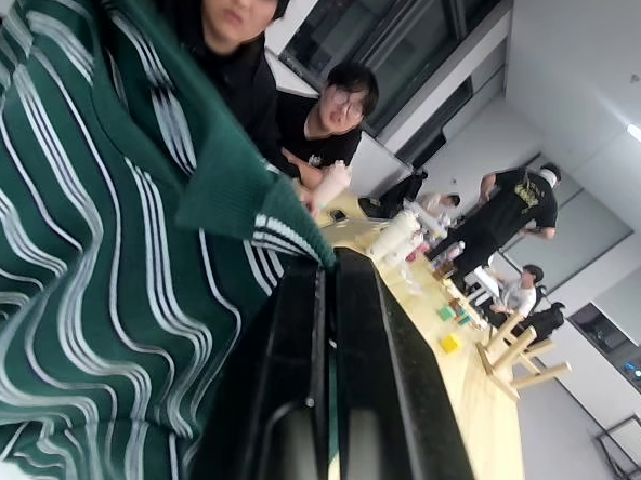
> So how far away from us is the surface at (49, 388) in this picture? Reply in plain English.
The range from the camera to the surface at (49, 388) is 12.5 cm.
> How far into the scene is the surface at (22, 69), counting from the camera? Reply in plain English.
The image puts the surface at (22, 69) at a depth of 11.8 cm.
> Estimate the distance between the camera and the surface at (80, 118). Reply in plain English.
The camera sees the surface at (80, 118) at a depth of 11.7 cm.
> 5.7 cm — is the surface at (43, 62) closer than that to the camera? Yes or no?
no
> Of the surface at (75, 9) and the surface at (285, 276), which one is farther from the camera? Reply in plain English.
Checking the surface at (285, 276) against the surface at (75, 9), the farther from the camera turns out to be the surface at (75, 9).
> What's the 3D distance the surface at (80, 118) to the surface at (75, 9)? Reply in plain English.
Taking depth into account, the surface at (80, 118) and the surface at (75, 9) are 3.7 cm apart.
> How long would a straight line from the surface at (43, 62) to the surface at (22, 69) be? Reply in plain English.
Going straight from the surface at (43, 62) to the surface at (22, 69) covers 1.0 cm.
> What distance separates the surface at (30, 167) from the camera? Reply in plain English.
Looking through the camera, the surface at (30, 167) is about 12.4 cm away.
